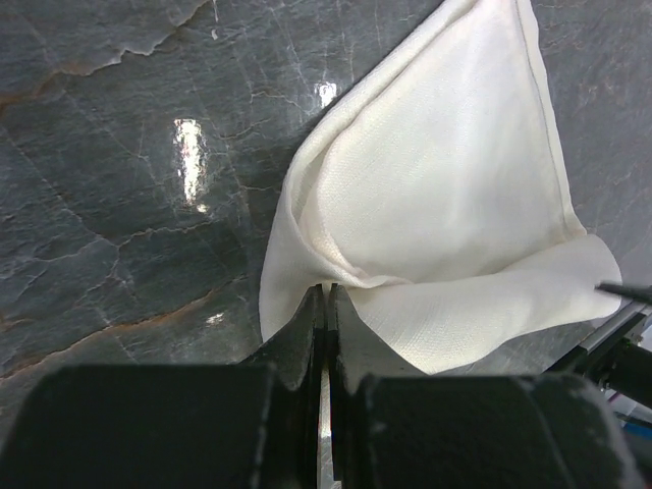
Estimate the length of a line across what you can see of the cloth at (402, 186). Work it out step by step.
Actual span ≈ 13.0 cm
Endpoints: (366, 78), (461, 364)
Span in pixels = sqrt((461 - 366)^2 + (364 - 78)^2) = 301 px
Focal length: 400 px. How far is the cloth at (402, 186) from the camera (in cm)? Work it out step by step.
Distance from the camera = focal length * actual span / span in pixels = 400 * 13.0 / 301 = 17.3 cm
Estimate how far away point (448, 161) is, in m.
0.19
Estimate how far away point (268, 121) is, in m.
0.13
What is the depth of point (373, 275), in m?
0.18
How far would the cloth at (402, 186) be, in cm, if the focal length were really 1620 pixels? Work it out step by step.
Distance from the camera = focal length * actual span / span in pixels = 1620 * 13.0 / 301 = 70.0 cm
